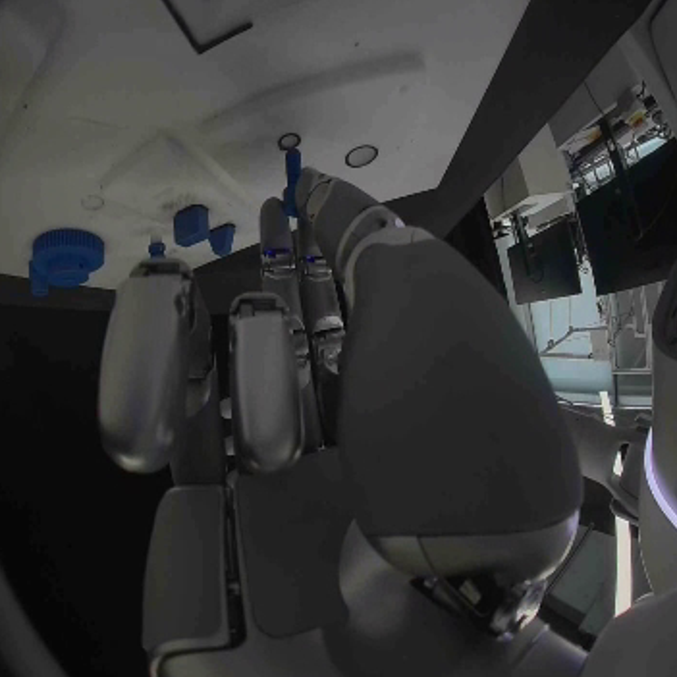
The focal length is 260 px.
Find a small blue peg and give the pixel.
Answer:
[294, 178]

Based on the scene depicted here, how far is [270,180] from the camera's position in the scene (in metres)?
0.149

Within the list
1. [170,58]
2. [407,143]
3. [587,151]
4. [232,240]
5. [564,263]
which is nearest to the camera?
[170,58]

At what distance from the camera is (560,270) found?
3.752ft

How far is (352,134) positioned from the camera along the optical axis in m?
0.125

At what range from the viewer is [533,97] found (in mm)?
115

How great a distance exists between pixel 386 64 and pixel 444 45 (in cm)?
2.9

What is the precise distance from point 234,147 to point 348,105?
60mm

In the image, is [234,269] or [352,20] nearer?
[352,20]

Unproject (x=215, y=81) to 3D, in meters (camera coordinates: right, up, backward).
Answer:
(-0.052, 0.079, -0.076)

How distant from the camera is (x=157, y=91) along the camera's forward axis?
69 mm

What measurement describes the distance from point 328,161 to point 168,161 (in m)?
0.094

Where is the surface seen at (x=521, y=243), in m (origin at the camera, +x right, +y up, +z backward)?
(1.142, 0.445, -1.315)

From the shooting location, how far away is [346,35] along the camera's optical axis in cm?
7.1

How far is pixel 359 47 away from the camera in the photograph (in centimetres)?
7.7

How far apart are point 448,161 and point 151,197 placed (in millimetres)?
225

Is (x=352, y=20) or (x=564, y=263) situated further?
(x=564, y=263)

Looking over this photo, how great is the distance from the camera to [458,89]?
10.7cm
